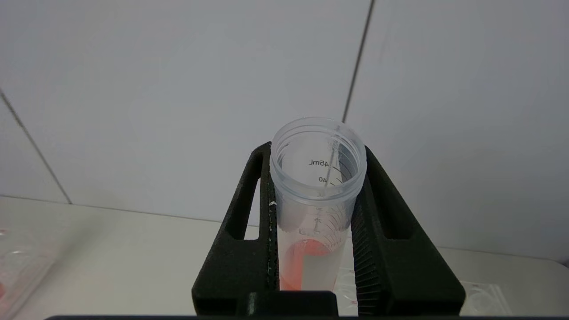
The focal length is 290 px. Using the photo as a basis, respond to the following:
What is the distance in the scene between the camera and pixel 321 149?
11.9cm

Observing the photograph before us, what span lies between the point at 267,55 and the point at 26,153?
1.206 feet

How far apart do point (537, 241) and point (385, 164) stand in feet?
0.956

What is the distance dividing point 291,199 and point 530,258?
0.550 m

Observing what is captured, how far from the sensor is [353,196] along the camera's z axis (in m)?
0.098

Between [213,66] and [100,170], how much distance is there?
0.245 m

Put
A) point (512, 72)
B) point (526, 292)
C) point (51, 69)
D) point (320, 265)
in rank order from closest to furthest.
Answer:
point (320, 265), point (512, 72), point (51, 69), point (526, 292)

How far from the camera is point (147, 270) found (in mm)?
392

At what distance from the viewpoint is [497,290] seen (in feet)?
1.342

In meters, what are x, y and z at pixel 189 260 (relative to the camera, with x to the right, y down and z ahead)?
(-0.138, 0.137, 0.409)

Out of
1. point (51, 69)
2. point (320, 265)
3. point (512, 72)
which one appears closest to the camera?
point (320, 265)

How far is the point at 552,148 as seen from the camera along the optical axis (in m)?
0.327

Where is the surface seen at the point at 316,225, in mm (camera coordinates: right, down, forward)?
(11, 22, 103)

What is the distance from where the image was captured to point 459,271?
1.411 feet

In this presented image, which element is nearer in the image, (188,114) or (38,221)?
(188,114)

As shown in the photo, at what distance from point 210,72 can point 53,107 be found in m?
0.205

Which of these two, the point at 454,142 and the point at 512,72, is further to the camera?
the point at 454,142

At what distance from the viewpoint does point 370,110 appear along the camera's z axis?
31.4cm

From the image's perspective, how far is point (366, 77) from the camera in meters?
0.290

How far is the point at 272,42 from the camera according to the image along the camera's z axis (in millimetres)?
274

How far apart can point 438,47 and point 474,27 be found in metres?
0.031

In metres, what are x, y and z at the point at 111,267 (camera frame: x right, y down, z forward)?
(-0.239, 0.141, 0.391)
